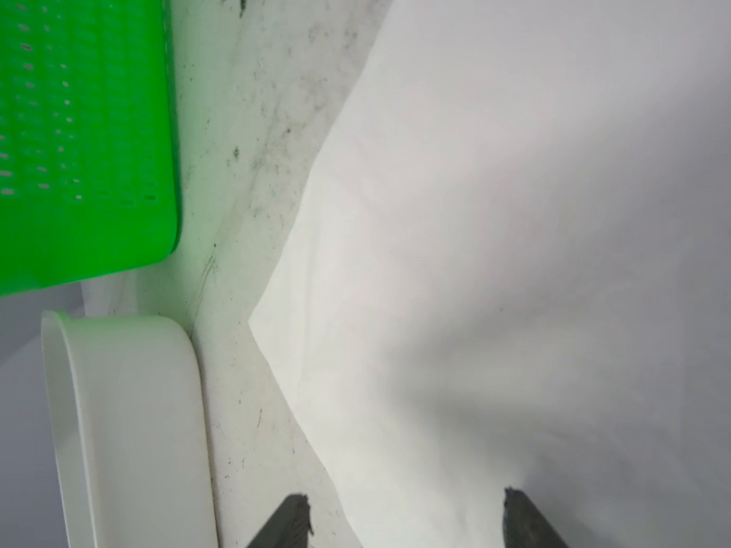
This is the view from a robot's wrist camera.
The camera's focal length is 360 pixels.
Which gripper-frame move puts the fingers right at the green plastic basket at pixel (x=45, y=77)? No need to be exact.
Answer:
Left by 16 cm / up by 10 cm / forward by 13 cm
